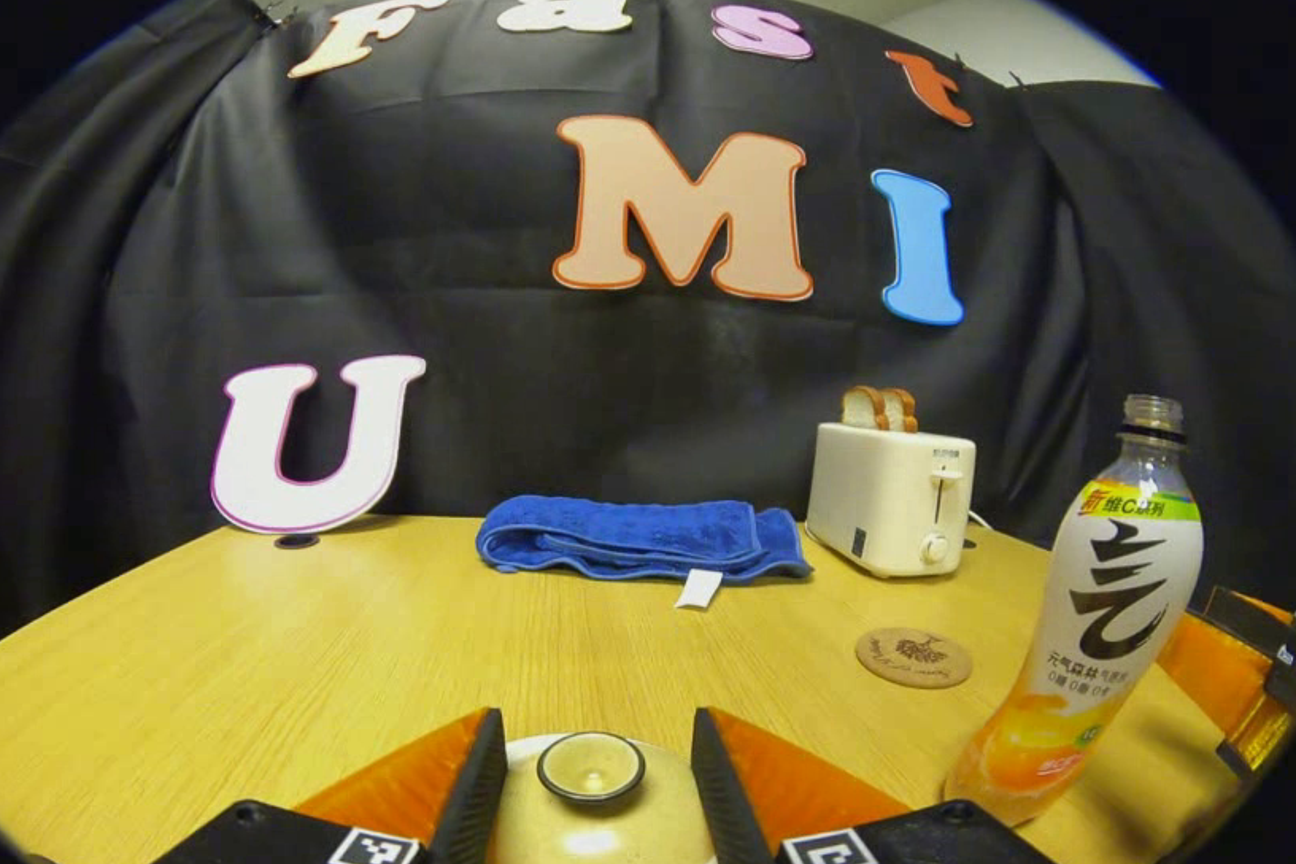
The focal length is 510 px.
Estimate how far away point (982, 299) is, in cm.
57.7
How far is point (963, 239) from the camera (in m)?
0.552
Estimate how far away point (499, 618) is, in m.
0.361
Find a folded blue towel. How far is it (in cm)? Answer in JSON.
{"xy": [642, 537], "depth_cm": 50.3}
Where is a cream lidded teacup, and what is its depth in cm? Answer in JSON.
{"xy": [593, 844], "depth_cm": 9.1}
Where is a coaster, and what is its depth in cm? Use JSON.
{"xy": [914, 659], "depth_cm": 27.5}
